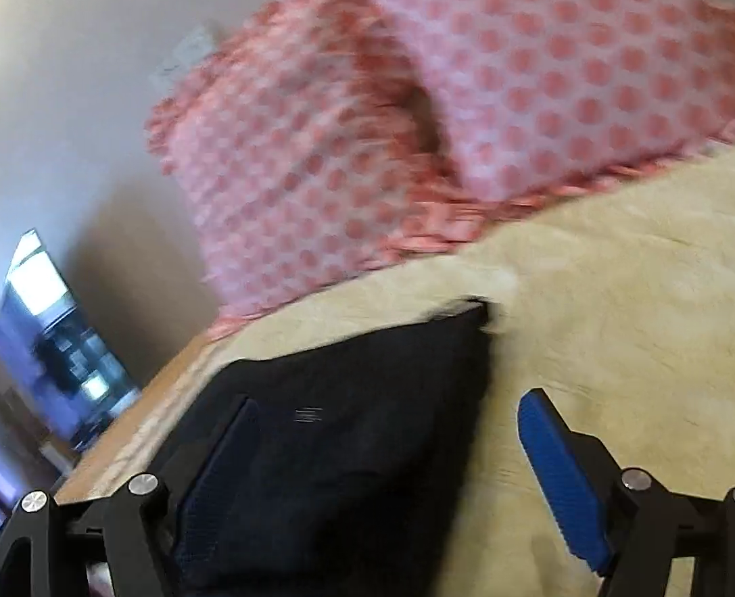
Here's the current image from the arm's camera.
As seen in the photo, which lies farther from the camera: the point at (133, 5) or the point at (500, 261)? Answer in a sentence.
In this photo, of the point at (133, 5) and the point at (500, 261), the more distant one is the point at (133, 5).
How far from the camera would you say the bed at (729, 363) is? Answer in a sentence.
The distance from the camera to the bed at (729, 363) is 0.133 metres.
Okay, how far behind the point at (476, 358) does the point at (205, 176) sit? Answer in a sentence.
Along the optical axis, the point at (205, 176) is offset behind the point at (476, 358) by 0.398 metres.
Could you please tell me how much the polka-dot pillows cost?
Can't tell from the photo
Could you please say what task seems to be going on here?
Probably picking up or folding dark fabric
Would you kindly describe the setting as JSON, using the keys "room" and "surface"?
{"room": "bedroom", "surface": "bed with a yellowish cover"}
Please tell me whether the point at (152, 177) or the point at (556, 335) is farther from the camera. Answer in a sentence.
Comparing the point at (152, 177) with the point at (556, 335), the object at greater depth is the point at (152, 177).
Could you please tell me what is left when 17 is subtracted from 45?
Subtracting 17 from 45 leaves 28.
